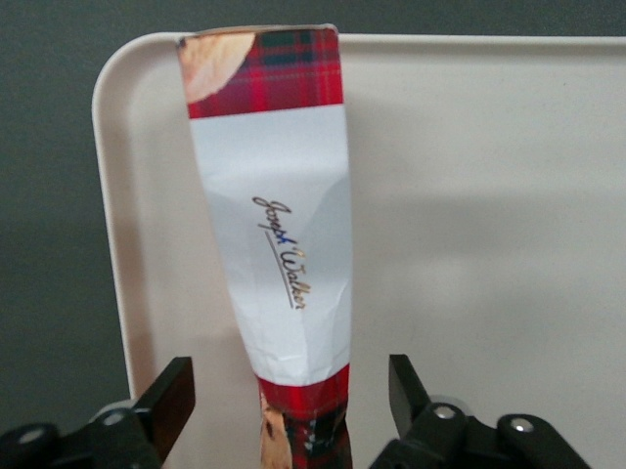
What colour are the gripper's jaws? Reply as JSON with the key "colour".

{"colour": "black"}

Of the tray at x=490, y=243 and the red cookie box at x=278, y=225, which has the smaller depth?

The red cookie box.

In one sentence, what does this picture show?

A package with red tartan ends and a white middle section lies on a pale tray, with the black jaws of a gripper visible at the bottom of the view.

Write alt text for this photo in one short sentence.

A tartan-patterned package rests on a light tray in front of a black gripper.

